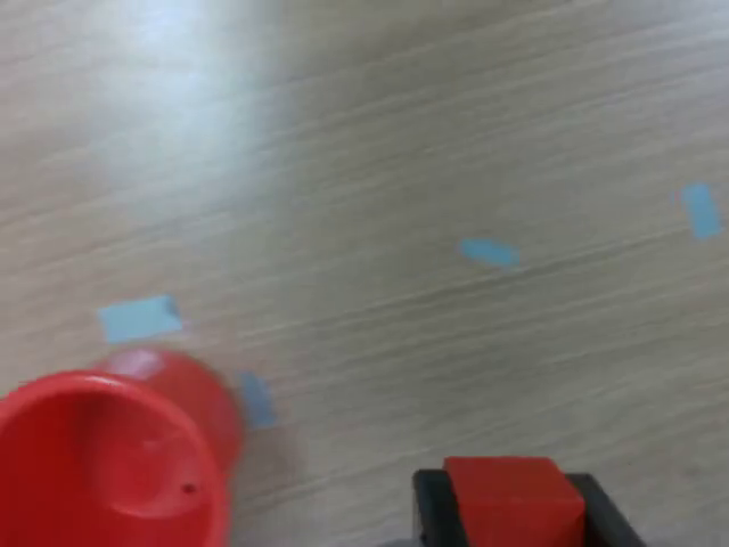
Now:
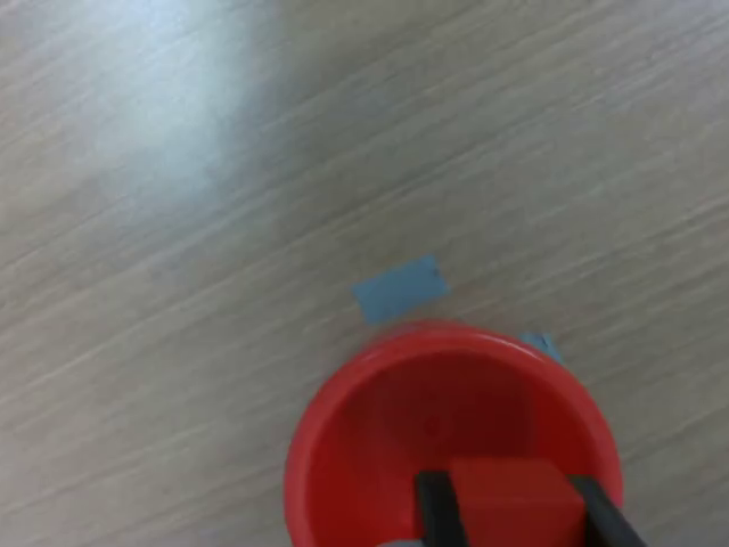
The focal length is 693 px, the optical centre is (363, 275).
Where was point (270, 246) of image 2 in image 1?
[32, 263]
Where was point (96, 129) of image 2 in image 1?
out of view
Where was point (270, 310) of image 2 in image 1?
[25, 317]
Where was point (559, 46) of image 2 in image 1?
[298, 145]
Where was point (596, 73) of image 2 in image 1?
[325, 173]
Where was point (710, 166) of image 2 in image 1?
[405, 266]
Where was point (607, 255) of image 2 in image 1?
[313, 322]
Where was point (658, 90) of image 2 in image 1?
[373, 197]
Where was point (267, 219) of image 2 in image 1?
[32, 240]
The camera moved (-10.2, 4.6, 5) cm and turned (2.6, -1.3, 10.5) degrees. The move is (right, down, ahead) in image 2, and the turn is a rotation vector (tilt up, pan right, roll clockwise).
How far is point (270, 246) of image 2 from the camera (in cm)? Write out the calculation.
Match in image 1: (32, 263)
Lens distortion: small
With the camera's turn undone = (32, 263) rotated by (-2.6, 1.3, -10.5) degrees = (57, 353)
Parallax in x = 57 - 270 = -213 px
Pixels from centre = 57 - 363 = -306 px
Depth = (focal length * move right - pixels from centre * move ahead) / parallax = (693 * (-10.2) - (-306) * 5) / (-213) = (-7068.6 - (-1530)) / (-213) = -5538.6 / (-213) = 26.0 cm
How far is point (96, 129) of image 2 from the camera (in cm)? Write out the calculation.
Match in image 1: out of view, so can't triangulate
Estimated depth: about 26.3 cm
